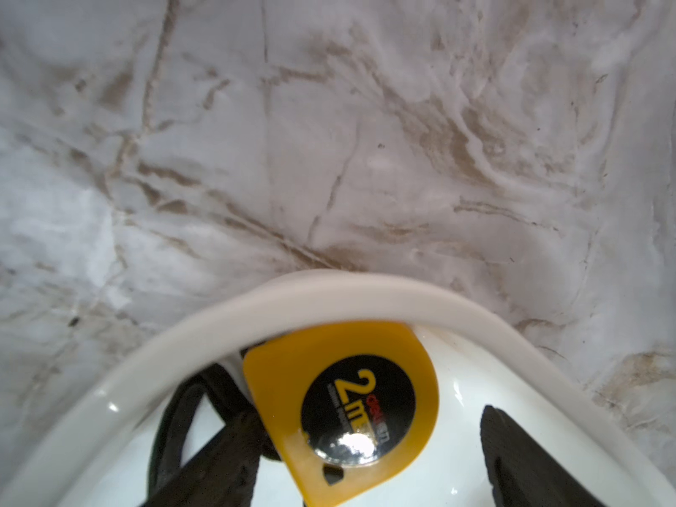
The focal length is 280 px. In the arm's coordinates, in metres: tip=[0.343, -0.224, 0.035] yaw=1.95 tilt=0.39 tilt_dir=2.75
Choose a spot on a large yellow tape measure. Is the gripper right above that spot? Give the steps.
Large yellow tape measure: pixel (343, 384)
Going straight down, the gripper lands at: (371, 425)
Gap right in the picture ≈ -0.010 m
Gap up in the picture ≈ 0.019 m
Picture right, in the arm's axes = (cos(yaw), sin(yaw)) = (cos(1.95), sin(1.95)) = (-0.370, 0.929)
Picture up, in the arm's axes = (-sin(yaw), cos(yaw)) = (-0.929, -0.370)
Move = gap right × picture right + gap up × picture up = -0.010 × (-0.370, 0.929) + 0.019 × (-0.929, -0.370) = (-0.014, -0.016) m
Target = tip + move = (0.343, -0.224) + (-0.014, -0.016) = (0.329, -0.240) m
Length of the move = √((-0.014)² + (-0.016)²) = 0.021 m
Lined up (within 0.02 m)? 0.021 ≥ 0.02, so no
